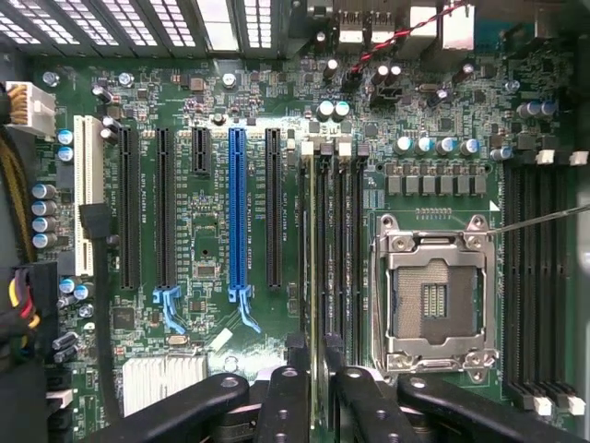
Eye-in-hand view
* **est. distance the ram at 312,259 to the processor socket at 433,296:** 7.6 centimeters
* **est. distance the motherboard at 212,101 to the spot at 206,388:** 16.5 centimeters
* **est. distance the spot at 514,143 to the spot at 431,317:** 11.7 centimeters
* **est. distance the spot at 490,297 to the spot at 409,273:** 5.4 centimeters
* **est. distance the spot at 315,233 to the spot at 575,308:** 17.0 centimeters
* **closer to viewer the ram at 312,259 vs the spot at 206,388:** The spot at 206,388
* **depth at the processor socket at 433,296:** 21.7 centimeters
